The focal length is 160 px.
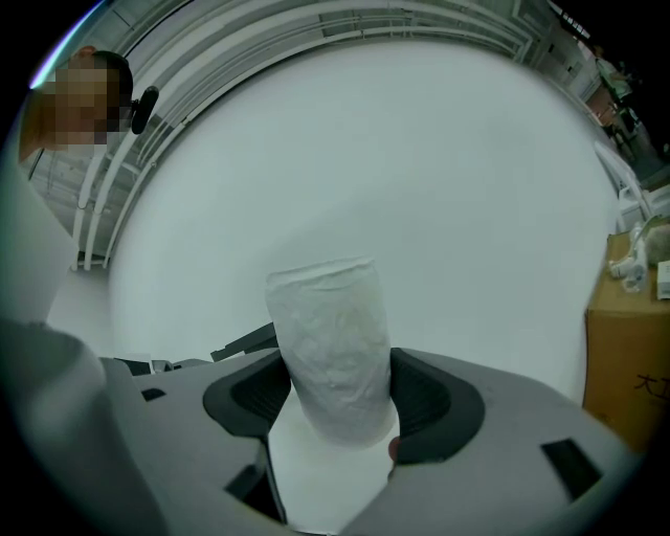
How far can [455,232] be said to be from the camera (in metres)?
0.268

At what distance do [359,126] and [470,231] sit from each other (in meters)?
0.389

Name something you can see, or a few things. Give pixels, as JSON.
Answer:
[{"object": "new roll", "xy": [332, 345]}]

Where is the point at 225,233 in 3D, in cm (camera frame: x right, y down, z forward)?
(-30.4, -9.3, 37.3)

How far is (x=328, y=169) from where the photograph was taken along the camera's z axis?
0.338 metres

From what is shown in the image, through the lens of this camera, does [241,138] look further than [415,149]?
Yes

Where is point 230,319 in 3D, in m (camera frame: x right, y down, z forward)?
(-0.260, 0.127, 0.334)

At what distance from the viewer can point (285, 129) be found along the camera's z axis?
39.8 centimetres

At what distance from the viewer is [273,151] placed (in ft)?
1.272

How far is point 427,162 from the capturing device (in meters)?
0.296

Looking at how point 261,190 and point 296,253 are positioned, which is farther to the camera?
point 261,190

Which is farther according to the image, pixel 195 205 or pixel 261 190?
pixel 195 205

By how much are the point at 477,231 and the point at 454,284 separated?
12.6cm

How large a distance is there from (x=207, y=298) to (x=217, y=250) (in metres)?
0.136

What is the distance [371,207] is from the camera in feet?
1.003

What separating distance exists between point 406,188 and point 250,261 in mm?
382

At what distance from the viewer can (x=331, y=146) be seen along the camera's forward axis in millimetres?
349

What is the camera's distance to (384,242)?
29.2 centimetres
